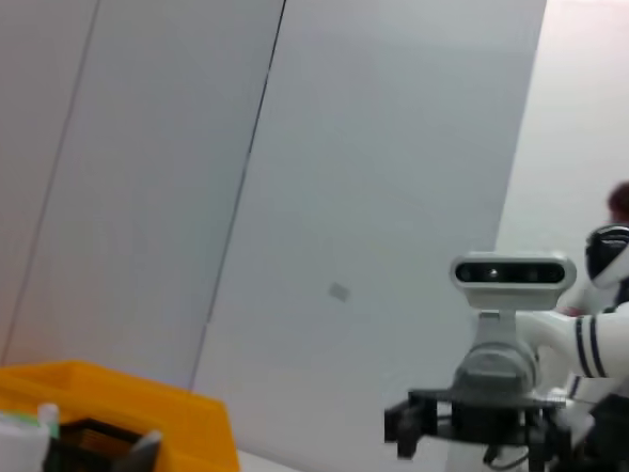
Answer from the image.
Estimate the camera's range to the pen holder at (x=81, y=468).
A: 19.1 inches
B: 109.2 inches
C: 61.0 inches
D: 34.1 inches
A
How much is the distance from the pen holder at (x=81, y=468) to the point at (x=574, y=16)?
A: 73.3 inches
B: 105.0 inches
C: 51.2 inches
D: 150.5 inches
A
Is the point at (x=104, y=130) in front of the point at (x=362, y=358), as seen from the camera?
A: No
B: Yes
B
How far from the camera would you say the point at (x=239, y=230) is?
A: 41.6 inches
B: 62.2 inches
A
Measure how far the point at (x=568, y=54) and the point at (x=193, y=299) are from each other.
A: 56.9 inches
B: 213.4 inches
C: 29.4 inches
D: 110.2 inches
A
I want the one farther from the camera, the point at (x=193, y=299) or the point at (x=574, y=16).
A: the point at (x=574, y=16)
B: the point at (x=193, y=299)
A
